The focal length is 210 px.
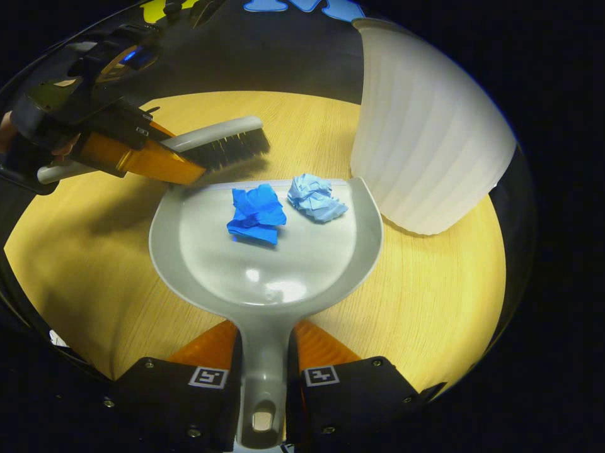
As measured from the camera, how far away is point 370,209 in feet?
0.596

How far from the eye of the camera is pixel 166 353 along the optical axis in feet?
0.393

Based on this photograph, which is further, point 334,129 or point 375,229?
point 334,129

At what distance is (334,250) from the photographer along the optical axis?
181 mm

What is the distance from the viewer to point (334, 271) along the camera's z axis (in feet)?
0.561

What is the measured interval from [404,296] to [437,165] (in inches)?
5.52

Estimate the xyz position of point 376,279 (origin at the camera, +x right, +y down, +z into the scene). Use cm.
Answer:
(7.4, 5.7, 18.3)

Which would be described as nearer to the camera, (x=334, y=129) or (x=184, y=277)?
(x=184, y=277)

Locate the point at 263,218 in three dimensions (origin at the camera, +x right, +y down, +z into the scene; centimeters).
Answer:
(-3.2, -0.8, 16.5)

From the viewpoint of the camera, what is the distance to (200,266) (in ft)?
0.524

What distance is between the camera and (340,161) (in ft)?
0.884

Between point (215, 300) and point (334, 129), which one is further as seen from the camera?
point (334, 129)

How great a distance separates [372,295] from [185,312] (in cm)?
17.6

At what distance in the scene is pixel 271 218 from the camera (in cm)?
16.6

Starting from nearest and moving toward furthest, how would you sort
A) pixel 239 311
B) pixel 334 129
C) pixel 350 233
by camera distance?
pixel 239 311, pixel 350 233, pixel 334 129

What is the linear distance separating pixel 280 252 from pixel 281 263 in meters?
0.012

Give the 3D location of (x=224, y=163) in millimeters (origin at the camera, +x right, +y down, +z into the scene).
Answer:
(-85, -81, 202)

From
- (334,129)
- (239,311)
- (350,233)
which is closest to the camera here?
(239,311)

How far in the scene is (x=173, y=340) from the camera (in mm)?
129

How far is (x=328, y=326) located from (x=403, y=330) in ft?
0.259

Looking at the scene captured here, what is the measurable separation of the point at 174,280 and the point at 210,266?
1.58 inches

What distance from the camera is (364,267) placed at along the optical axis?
0.503 feet

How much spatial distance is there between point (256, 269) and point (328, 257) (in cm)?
6.4
